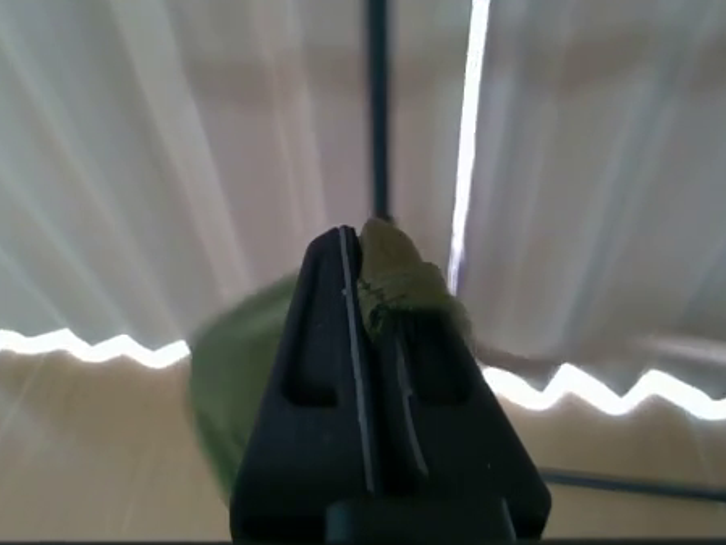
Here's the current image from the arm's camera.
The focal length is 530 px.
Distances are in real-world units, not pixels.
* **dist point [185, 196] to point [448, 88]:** 50.3 cm
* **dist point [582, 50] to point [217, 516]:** 109.1 cm
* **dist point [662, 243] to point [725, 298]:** 21.0 cm
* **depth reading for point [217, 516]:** 112.2 cm
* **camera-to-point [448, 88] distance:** 70.0 cm
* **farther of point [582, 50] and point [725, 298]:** point [725, 298]
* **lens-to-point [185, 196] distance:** 93.3 cm
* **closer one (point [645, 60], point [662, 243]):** point [645, 60]
